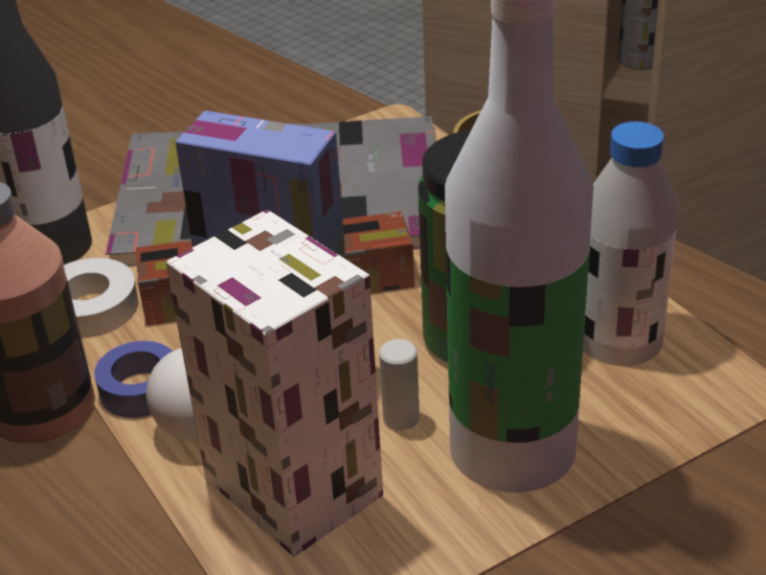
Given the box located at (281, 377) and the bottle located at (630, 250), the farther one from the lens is the bottle.
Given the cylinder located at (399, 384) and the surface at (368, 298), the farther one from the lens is the cylinder located at (399, 384).
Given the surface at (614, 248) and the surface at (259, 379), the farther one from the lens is the surface at (614, 248).
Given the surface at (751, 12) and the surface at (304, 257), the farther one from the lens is the surface at (751, 12).
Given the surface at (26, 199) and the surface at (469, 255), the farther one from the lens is the surface at (26, 199).
